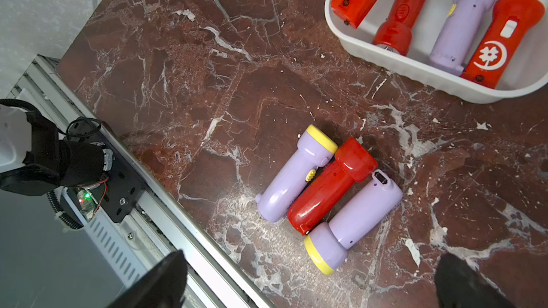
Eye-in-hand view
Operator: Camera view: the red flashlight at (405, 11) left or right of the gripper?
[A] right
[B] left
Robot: A
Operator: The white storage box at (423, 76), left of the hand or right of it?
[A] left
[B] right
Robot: B
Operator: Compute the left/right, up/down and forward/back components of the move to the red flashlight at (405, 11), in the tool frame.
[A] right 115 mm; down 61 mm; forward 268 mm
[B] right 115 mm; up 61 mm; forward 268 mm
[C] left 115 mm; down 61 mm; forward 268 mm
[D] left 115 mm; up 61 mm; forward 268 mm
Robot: B
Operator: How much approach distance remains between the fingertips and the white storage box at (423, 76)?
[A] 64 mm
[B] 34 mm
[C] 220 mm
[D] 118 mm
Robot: C
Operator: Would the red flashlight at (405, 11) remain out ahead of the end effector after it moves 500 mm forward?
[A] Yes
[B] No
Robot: B
